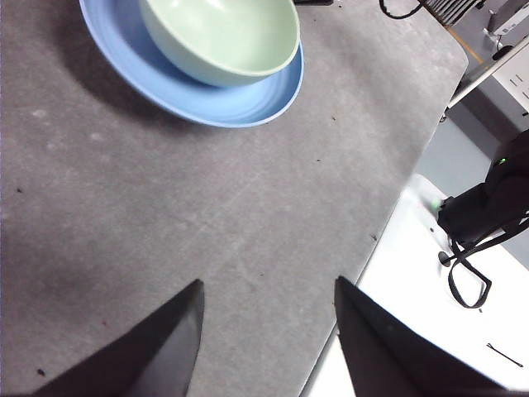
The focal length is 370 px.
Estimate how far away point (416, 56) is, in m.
0.678
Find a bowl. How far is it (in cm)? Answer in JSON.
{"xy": [228, 43], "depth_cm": 38.8}
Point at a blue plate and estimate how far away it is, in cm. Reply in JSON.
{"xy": [114, 21], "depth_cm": 34.8}
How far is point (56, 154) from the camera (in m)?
0.286
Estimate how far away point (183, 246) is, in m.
0.302
